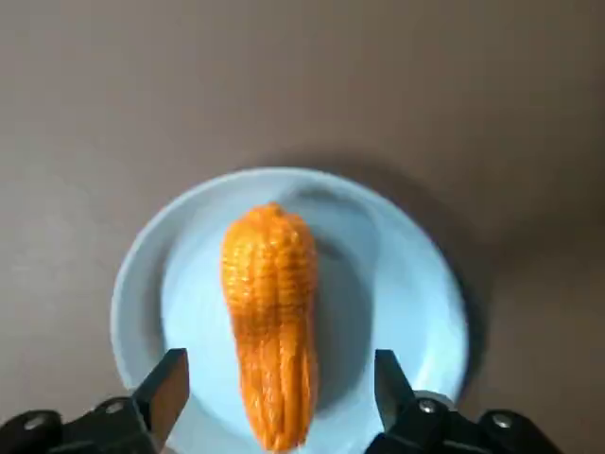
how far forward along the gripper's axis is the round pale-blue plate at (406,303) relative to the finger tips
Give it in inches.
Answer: 1.5 inches
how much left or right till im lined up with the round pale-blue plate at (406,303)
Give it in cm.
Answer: 6.2 centimetres right
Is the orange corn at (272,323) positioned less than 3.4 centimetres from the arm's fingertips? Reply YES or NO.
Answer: YES
